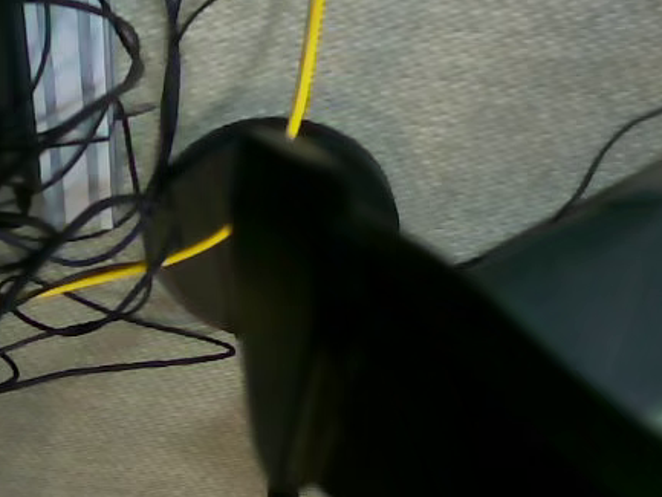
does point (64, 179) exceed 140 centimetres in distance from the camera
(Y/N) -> N
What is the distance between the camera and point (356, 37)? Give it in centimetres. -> Approximately 66.9 centimetres.
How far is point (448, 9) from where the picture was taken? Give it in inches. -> I'd estimate 26.2 inches.
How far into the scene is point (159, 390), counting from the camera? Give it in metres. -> The depth is 0.896 metres.
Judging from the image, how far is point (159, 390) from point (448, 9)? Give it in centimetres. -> It's about 48.2 centimetres.
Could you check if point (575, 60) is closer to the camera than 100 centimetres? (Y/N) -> Y
